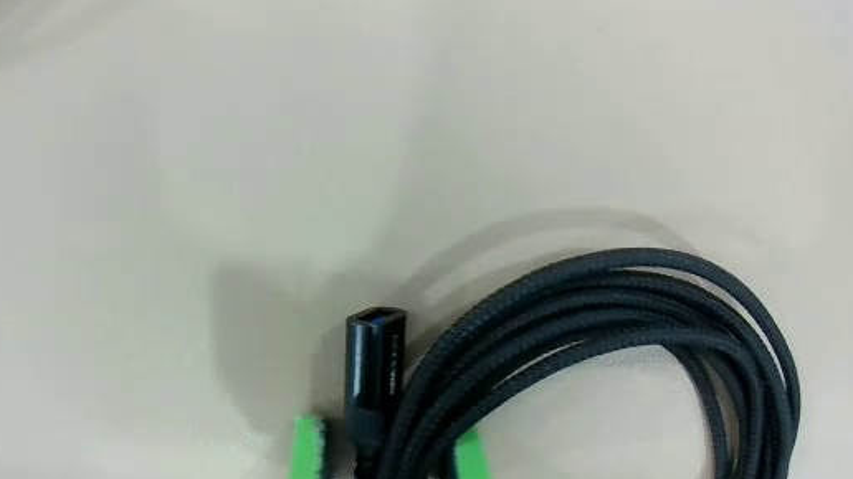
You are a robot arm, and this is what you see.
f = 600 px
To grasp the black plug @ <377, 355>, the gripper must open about 13 millimetres.
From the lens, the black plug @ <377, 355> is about 135 millimetres away.
